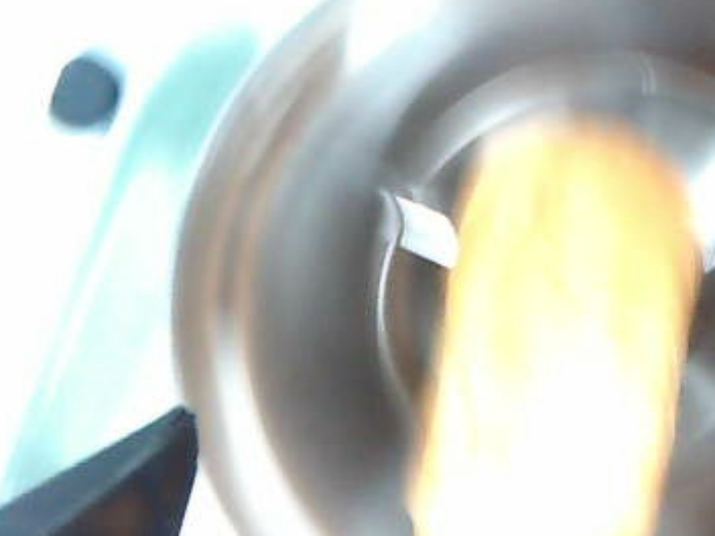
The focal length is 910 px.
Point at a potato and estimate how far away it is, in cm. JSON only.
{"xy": [555, 360], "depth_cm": 16.6}
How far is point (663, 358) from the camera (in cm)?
16.7
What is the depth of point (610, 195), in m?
0.173
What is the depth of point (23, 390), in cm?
19.5
